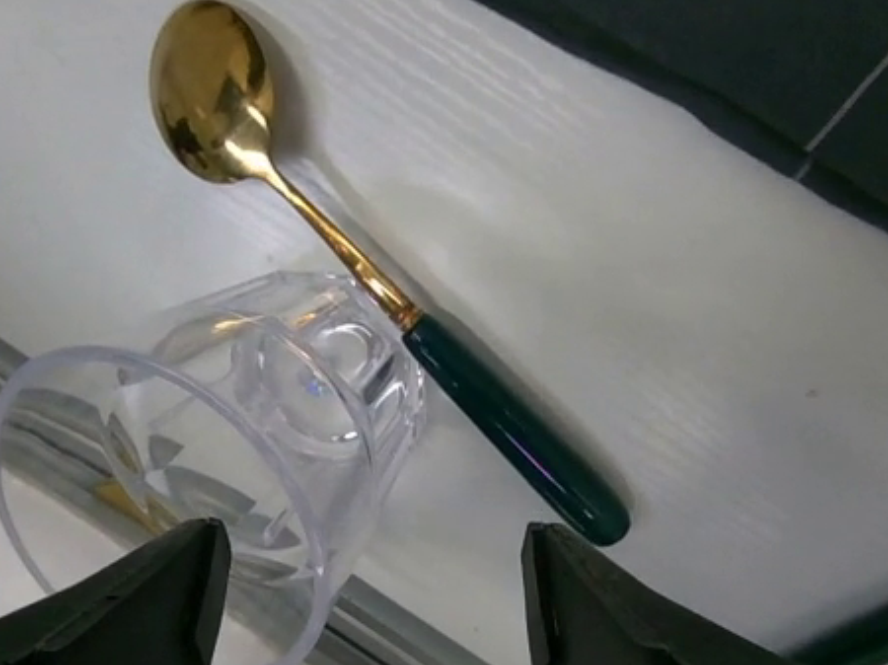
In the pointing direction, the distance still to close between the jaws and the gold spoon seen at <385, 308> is 7.9 centimetres.
